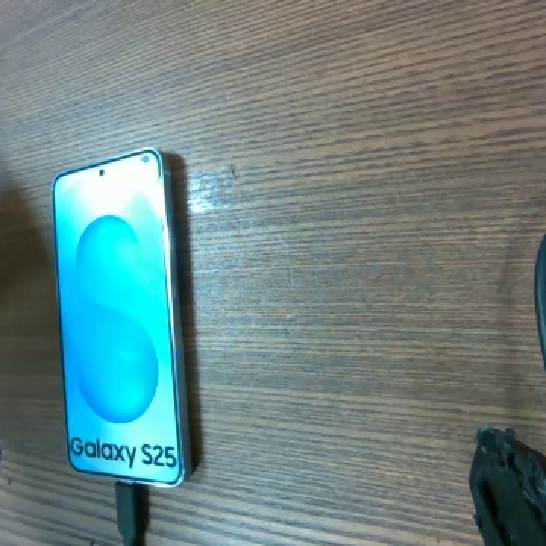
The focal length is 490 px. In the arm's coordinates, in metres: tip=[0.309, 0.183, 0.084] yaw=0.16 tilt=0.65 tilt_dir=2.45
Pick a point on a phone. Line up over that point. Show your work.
Phone: at (125, 389)
Where the gripper would land: (355, 377)
Offset right in the image ≈ -0.100 m
Offset up in the image ≈ -0.012 m
Image right, in the arm's axes = (cos(yaw), sin(yaw)) = (cos(0.16), sin(0.16)) = (0.987, 0.159)
Image up, in the arm's axes = (-sin(yaw), cos(yaw)) = (-0.159, 0.987)
Move = offset right × image right + offset up × image up = -0.100 × (0.987, 0.159) + (-0.012) × (-0.159, 0.987) = (-0.097, -0.028) m
New position = tip + move = (0.309, 0.183) + (-0.097, -0.028) = (0.212, 0.155) m
Distance to move = √((-0.097)² + (-0.028)²) = 0.101 m
Lined up before the move (within 0.02 m)? 0.101 ≥ 0.02, so no
